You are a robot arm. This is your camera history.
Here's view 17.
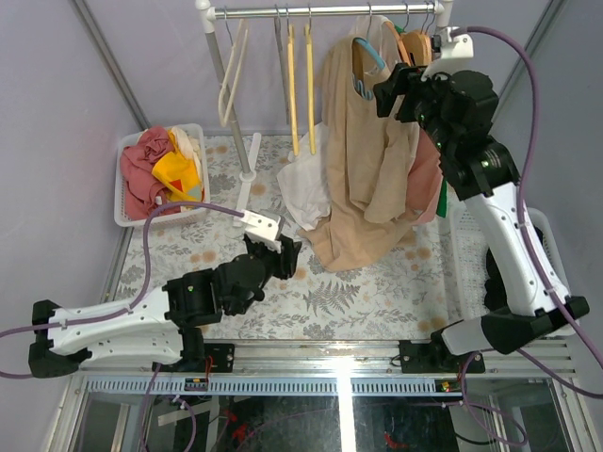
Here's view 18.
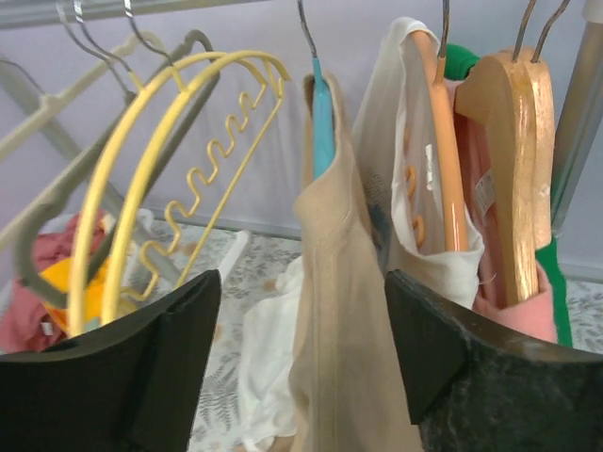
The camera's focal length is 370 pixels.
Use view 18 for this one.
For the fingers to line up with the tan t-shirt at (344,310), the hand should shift 18 mm to the right.
